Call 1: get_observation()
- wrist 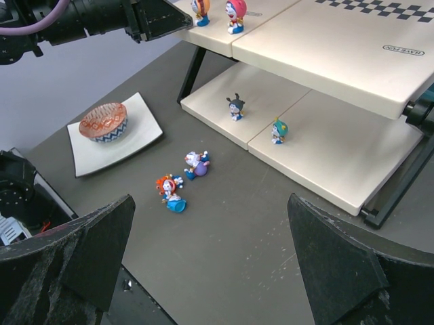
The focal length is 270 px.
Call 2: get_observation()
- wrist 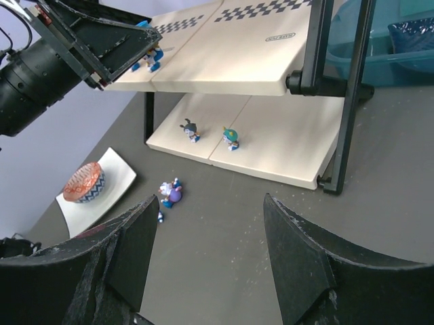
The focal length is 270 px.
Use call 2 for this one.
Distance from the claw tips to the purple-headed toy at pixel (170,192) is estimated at 41.2 cm.
